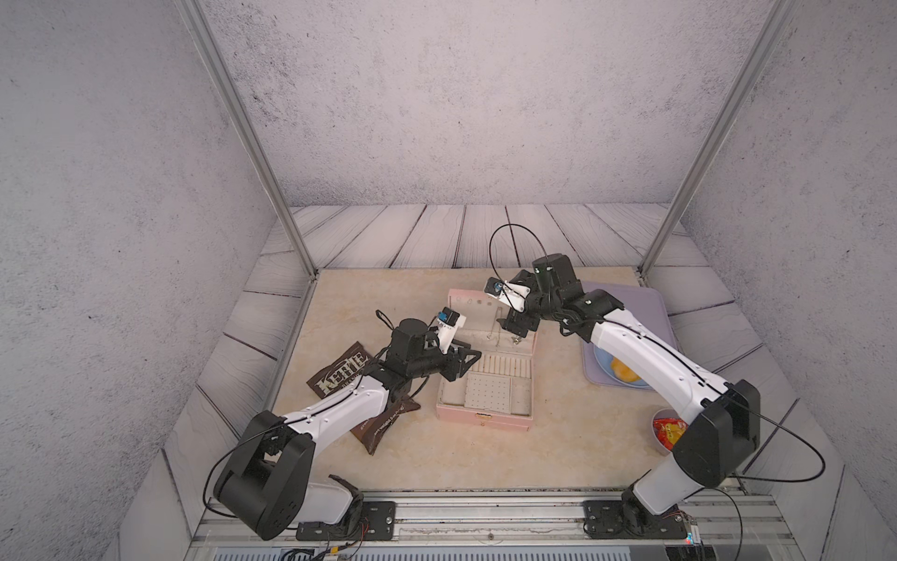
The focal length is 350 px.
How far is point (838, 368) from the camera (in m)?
0.632
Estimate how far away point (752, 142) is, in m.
0.811
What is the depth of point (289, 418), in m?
0.475
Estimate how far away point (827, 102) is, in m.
0.645
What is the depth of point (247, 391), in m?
0.903
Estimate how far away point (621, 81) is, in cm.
82.6
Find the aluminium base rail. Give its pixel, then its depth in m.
(423, 521), 0.757 m
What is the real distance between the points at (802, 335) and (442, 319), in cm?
71.4
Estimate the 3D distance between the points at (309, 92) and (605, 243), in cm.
96.9
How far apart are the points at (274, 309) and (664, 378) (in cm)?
99.0
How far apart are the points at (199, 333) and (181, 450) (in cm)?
22.9
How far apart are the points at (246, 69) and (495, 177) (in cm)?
65.0
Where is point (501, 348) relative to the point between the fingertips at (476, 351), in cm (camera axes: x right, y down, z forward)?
7.0, 1.0, 11.5
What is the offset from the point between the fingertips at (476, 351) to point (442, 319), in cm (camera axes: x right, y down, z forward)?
-7.5, -8.0, -8.9
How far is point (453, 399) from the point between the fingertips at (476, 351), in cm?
15.1
